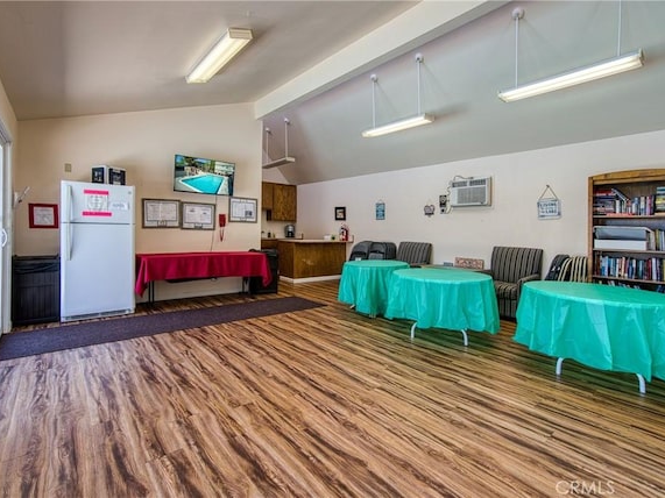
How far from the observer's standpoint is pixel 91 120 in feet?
16.3

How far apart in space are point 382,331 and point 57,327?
378cm

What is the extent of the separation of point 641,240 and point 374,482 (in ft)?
14.1

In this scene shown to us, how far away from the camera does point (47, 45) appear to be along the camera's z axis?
9.45ft

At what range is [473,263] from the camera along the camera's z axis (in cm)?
598

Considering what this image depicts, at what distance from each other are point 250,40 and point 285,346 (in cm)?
302

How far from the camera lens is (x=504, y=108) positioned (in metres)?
4.80

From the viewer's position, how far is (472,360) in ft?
10.6

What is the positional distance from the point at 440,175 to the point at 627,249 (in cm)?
308

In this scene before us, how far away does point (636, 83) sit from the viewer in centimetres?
382

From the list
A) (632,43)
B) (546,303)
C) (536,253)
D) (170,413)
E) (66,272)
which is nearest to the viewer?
(170,413)

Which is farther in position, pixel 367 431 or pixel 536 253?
pixel 536 253

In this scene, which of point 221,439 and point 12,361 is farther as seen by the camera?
point 12,361

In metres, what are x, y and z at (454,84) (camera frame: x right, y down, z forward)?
(1.65, -2.22, 4.73)

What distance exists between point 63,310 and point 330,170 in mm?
5828

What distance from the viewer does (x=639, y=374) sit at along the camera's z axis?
2455 millimetres

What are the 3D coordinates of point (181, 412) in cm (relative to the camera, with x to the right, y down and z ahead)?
(-98, 106, 227)

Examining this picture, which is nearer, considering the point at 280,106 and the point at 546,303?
the point at 546,303

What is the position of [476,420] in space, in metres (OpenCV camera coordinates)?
(0.91, 1.08, 2.21)

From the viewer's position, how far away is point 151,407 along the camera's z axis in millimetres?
2316

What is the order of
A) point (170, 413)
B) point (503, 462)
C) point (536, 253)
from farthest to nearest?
point (536, 253)
point (170, 413)
point (503, 462)

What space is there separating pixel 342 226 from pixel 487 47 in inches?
199

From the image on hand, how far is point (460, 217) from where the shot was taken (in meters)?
6.20
